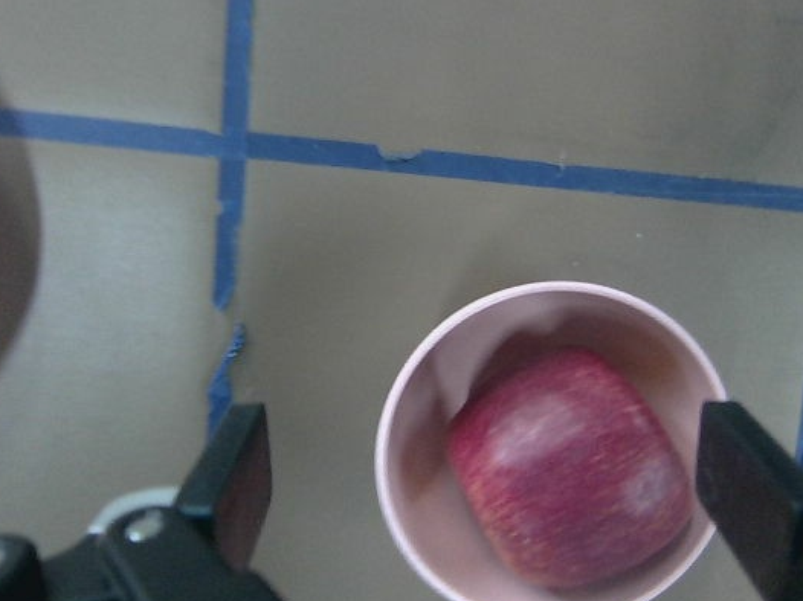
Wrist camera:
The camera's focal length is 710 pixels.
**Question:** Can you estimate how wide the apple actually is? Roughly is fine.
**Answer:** 65mm

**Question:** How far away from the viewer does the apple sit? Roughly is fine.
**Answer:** 222mm

